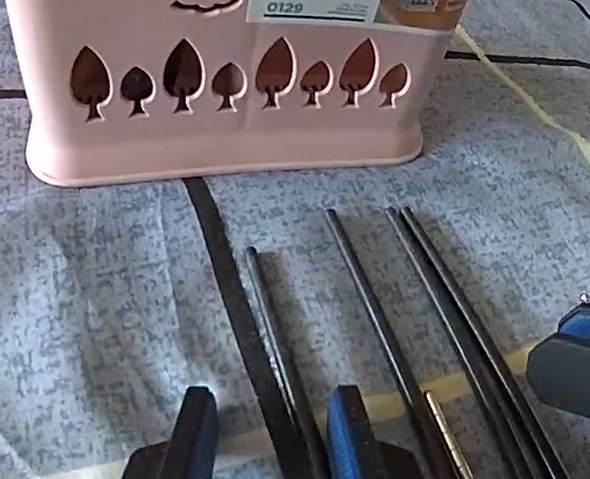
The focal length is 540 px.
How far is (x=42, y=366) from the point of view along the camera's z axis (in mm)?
120

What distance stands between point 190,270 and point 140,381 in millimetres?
36

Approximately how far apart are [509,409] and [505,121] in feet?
0.443

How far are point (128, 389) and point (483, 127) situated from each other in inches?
6.87

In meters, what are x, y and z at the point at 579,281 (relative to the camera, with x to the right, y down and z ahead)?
(0.100, 0.013, 0.170)

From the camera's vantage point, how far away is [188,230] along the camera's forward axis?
6.15 inches

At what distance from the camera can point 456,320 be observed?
15.1cm

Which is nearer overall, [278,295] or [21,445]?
[21,445]

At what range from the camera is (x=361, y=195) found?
0.582 ft

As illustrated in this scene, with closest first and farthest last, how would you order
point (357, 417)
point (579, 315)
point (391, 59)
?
point (357, 417)
point (579, 315)
point (391, 59)

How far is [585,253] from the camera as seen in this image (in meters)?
0.177

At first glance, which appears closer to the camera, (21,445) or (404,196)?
(21,445)

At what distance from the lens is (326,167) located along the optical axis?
0.603 feet

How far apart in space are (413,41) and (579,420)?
0.411 ft

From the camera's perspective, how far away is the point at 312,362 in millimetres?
135

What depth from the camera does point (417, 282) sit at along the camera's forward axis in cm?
15.9

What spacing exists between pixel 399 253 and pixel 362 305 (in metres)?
0.025

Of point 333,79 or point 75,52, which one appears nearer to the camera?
point 75,52

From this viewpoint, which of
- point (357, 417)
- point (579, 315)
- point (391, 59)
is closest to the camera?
point (357, 417)

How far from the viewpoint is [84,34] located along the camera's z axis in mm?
130

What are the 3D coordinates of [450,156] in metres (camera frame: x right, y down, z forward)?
(0.060, -0.032, 0.200)

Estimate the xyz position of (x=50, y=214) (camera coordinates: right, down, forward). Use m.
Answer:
(-0.073, -0.008, 0.150)

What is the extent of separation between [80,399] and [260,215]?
0.077 meters
